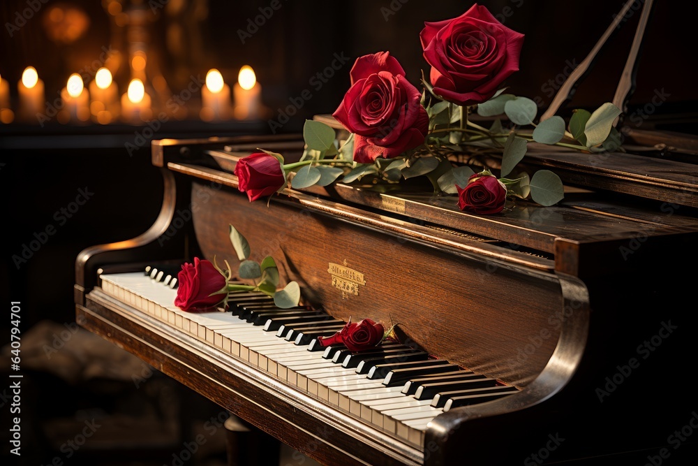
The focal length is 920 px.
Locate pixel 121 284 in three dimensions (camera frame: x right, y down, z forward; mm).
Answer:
(-686, 155, 2777)

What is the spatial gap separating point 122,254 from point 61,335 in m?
2.09

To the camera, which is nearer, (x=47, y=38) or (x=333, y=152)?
(x=333, y=152)

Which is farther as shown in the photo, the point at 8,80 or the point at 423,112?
the point at 8,80

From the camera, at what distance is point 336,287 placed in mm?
2289

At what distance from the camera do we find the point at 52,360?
466 centimetres

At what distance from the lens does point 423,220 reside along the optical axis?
2.05 metres

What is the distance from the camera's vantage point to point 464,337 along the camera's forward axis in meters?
1.90

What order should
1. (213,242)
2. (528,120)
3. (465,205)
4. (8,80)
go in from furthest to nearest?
(8,80), (213,242), (528,120), (465,205)

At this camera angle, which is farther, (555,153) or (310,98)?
(310,98)

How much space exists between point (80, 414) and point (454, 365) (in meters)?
3.05

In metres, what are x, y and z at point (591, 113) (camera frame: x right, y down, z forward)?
(0.63, -0.31, 2.41)

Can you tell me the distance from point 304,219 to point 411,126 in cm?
50

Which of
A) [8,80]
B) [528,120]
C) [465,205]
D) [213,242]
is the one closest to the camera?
[465,205]

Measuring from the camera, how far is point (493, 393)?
1.73m

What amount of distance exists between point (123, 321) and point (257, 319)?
1.90ft

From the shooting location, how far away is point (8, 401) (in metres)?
4.24

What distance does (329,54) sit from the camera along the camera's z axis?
5617mm

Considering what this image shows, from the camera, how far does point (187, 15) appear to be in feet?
19.5

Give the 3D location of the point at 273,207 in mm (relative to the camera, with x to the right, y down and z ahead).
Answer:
(-208, -71, 2533)

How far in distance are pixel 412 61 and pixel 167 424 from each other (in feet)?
7.16

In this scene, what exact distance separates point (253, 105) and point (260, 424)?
345cm

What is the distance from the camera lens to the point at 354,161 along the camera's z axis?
2.21 m
